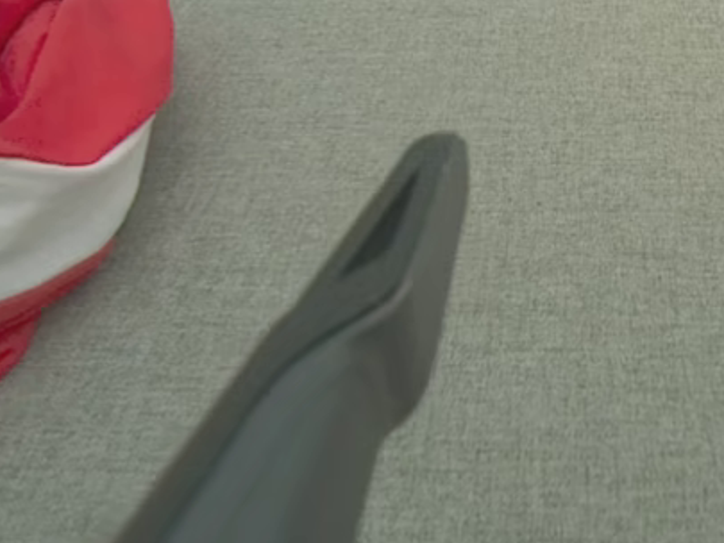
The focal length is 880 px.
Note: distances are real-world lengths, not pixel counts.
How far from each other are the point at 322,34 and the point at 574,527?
0.637 feet

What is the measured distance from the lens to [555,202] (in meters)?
0.23

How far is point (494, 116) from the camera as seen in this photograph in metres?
0.26

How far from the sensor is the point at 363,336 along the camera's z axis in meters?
0.08

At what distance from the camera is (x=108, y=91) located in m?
0.24

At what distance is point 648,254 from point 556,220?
0.03 meters

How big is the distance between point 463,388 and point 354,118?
0.337 ft

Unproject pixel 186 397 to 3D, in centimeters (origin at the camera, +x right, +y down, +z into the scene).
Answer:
(-3.6, 2.6, 21.5)

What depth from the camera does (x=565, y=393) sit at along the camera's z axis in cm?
19.4

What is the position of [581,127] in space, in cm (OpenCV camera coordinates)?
(6.3, -4.1, 25.0)

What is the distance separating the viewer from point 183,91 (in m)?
0.30

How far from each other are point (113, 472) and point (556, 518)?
9.2cm

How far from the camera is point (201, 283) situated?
0.24 metres

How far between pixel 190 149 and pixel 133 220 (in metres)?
0.03

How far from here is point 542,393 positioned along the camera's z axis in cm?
19.6

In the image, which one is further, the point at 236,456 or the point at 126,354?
the point at 126,354

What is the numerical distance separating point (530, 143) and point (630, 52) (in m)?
0.06

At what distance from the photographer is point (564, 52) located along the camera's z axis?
278 mm

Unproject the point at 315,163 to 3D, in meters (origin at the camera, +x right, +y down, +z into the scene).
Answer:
(-0.013, -0.031, 0.259)
